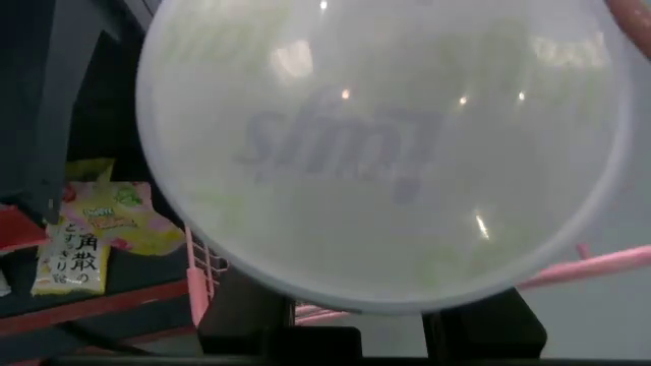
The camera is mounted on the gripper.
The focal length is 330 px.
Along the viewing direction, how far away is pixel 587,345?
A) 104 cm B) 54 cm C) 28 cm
A)
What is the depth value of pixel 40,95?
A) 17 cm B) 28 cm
B)
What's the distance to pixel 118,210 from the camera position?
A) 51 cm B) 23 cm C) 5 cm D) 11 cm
A)
